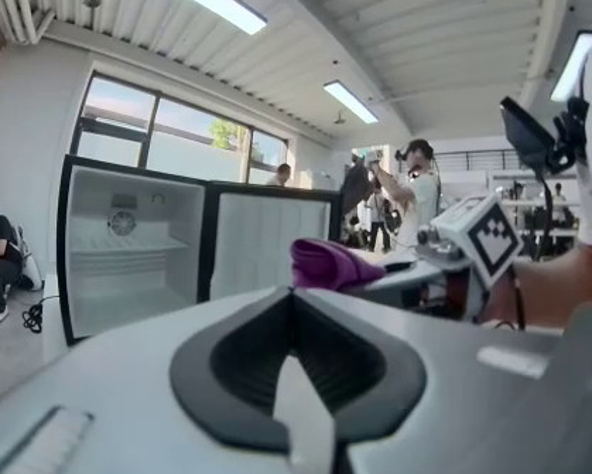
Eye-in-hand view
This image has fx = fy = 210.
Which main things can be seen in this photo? Open mini fridge, purple cloth, gripper, people, windows, ceiling lights
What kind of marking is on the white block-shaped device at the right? A black-and-white square marker pattern
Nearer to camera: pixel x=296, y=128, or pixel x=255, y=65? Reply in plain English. Pixel x=255, y=65, by the look of it.
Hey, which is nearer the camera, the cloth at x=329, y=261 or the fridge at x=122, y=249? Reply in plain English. The cloth is closest.
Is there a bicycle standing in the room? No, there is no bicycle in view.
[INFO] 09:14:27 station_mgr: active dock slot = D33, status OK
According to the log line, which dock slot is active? The active dock slot is D33.
